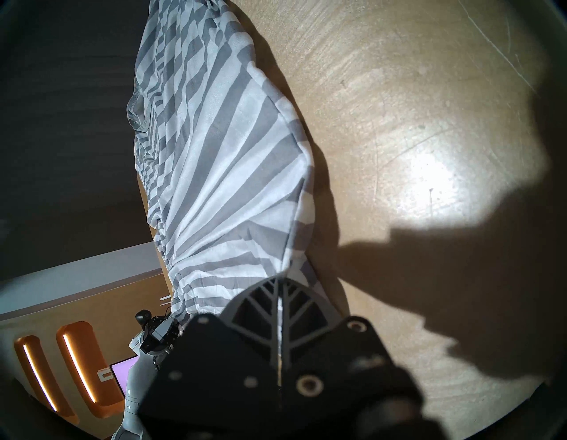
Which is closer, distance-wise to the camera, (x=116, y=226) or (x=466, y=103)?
(x=466, y=103)

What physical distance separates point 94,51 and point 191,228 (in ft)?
3.44

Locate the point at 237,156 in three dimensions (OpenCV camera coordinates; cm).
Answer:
(-3.3, -4.8, 16.5)

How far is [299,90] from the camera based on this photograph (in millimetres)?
116

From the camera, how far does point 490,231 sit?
6.5cm

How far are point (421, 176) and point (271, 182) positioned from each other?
8.5 cm

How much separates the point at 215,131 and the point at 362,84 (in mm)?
129

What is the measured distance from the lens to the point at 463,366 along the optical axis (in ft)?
0.25

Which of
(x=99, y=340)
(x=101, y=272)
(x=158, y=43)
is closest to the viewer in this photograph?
(x=158, y=43)

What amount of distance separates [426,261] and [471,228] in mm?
23

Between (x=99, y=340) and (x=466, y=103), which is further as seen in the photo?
(x=99, y=340)

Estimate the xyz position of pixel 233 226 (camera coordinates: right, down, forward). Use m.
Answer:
(-0.040, 0.006, 0.184)

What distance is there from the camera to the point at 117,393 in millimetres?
1528

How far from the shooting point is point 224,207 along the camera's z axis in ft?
0.64

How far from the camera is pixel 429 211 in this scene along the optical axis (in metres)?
0.08

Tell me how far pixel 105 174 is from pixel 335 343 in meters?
2.04

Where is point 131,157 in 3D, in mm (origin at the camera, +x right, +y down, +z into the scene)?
(-1100, -449, 1475)

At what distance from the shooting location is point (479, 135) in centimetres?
6.1

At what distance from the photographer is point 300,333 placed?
0.08m

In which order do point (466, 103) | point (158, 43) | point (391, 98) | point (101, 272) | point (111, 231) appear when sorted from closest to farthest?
point (466, 103) < point (391, 98) < point (158, 43) < point (101, 272) < point (111, 231)

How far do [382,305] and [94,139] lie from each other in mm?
1677

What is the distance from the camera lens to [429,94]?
0.230 ft

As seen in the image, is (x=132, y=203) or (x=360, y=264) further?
(x=132, y=203)
